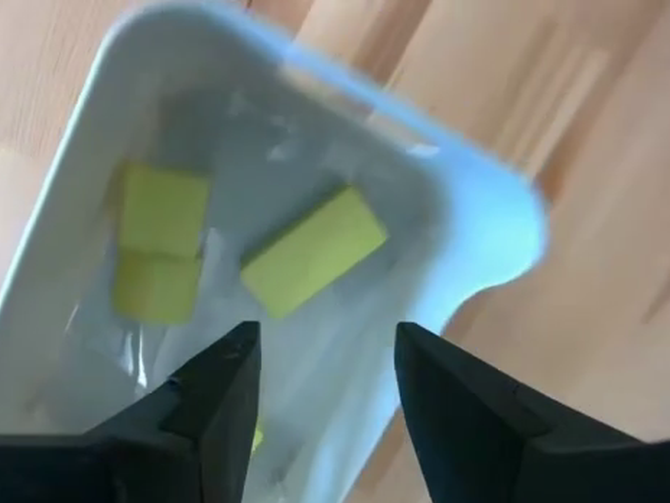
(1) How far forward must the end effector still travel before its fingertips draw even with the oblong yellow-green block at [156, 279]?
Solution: 7.3 cm ahead.
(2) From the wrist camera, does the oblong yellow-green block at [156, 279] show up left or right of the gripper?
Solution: The answer is left.
